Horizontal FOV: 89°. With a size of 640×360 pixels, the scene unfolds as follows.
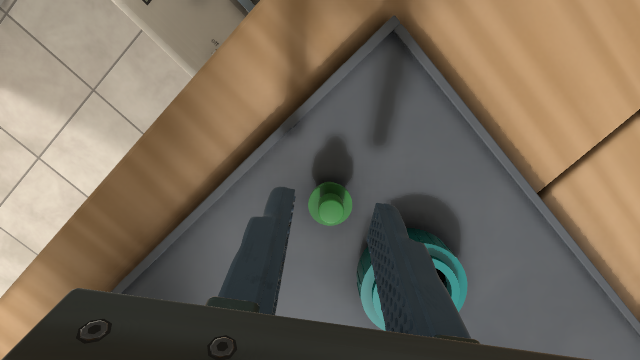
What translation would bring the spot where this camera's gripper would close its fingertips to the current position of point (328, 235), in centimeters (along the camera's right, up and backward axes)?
(-0.1, -1.7, -4.0)

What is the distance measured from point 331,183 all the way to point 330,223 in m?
0.021

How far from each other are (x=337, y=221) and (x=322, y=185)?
0.065ft

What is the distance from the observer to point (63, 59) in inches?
39.03

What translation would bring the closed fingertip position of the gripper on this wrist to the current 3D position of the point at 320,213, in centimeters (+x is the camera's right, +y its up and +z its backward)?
(-0.5, -0.1, -0.9)

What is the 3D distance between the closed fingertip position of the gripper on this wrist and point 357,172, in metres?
0.040

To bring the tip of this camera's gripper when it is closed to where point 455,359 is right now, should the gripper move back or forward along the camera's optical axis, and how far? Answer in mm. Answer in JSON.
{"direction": "back", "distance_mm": 91}

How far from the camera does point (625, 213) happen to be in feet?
0.657

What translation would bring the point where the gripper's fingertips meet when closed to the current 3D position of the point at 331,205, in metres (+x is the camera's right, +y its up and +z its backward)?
(0.000, 0.003, -0.008)

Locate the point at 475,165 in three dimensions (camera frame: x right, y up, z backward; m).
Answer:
(0.087, 0.008, -0.183)

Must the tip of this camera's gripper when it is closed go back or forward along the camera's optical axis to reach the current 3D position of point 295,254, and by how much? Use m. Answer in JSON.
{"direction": "forward", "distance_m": 0.043}

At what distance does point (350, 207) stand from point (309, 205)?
21 millimetres

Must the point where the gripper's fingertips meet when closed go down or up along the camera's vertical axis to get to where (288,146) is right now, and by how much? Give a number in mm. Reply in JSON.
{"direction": "up", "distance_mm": 34}

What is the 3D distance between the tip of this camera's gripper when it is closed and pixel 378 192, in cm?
4.5

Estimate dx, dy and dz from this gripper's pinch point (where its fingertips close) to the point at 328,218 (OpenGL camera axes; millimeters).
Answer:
(-1, -3, -10)

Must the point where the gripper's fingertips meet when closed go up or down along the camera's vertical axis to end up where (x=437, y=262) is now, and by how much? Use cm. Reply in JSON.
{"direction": "down", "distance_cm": 2.7}

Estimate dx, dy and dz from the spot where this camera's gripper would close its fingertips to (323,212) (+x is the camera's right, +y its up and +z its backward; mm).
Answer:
(-4, 0, -9)

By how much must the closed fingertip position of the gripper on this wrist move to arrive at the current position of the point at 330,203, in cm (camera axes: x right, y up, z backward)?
(0.0, 0.4, -0.8)

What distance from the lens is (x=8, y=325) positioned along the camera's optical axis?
8.43 inches

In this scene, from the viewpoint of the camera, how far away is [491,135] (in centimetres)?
18.6
